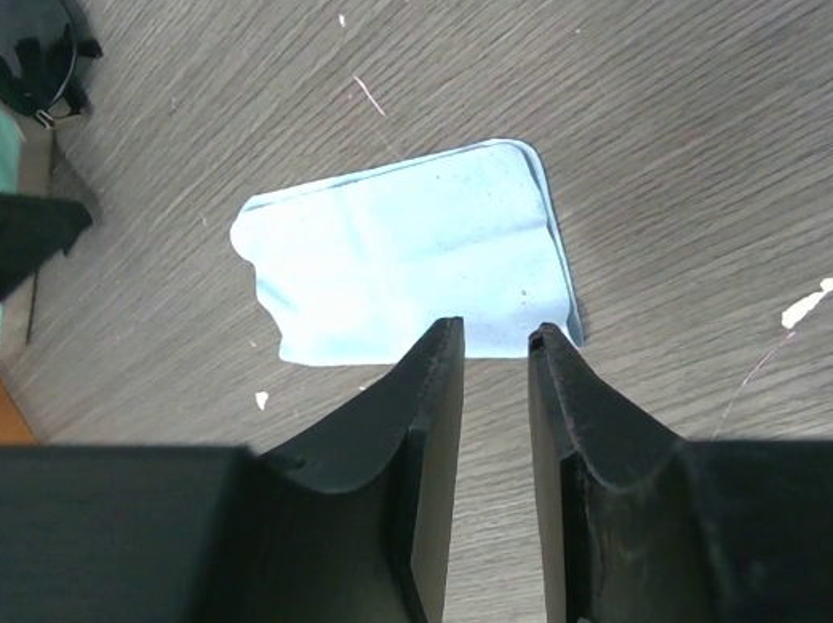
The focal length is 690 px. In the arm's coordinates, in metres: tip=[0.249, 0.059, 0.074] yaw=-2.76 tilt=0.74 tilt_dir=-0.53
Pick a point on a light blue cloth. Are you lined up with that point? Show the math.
Light blue cloth: at (387, 248)
Spot straight below the gripper: (602, 253)
Error right in the image ~ -0.078 m
Error up in the image ~ -0.009 m
Image right, in the arm's axes = (cos(yaw), sin(yaw)) = (cos(-2.76), sin(-2.76)) = (-0.928, -0.372)
Image up, in the arm's axes = (-sin(yaw), cos(yaw)) = (0.372, -0.928)
Move = error right * image right + error up * image up = -0.078 * (-0.928, -0.372) + (-0.009) * (0.372, -0.928) = (0.069, 0.037) m
Goal = tip + move = (0.249, 0.059) + (0.069, 0.037) = (0.318, 0.096) m
Length of the move = sqrt(0.069**2 + 0.037**2) = 0.078 m
Lined up (within 0.02 m)? 0.078 >= 0.02, so no
